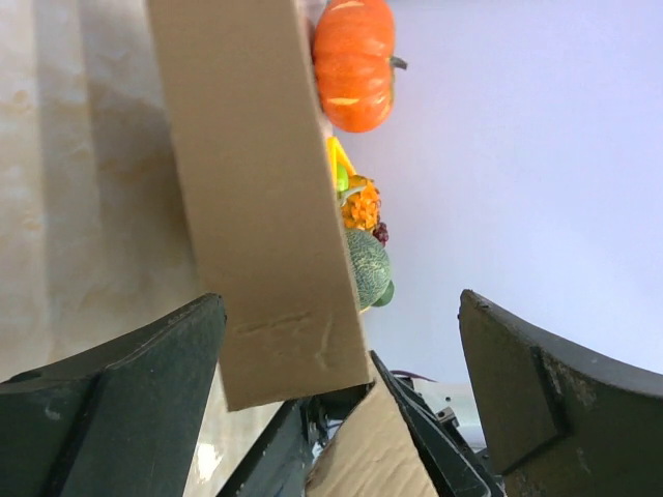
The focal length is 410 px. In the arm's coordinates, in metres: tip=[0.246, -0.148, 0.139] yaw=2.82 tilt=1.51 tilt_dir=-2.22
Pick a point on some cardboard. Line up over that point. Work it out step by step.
Cardboard: at (265, 228)
Going straight down, the gripper lands at: (44, 314)
Offset right in the image: about -0.001 m
Offset up in the image: about 0.031 m
Image right, in the arm's axes = (cos(yaw), sin(yaw)) = (cos(2.82), sin(2.82)) = (-0.949, 0.316)
Image up, in the arm's axes = (-sin(yaw), cos(yaw)) = (-0.316, -0.949)
Move = offset right * image right + offset up * image up = -0.001 * (-0.949, 0.316) + 0.031 * (-0.316, -0.949) = (-0.009, -0.030) m
Goal = tip + move = (0.246, -0.148) + (-0.009, -0.030) = (0.237, -0.178) m
Length of the move = sqrt((-0.009)^2 + (-0.030)^2) = 0.031 m
Lined up before moving (within 0.02 m)? 0.031 >= 0.02, so no
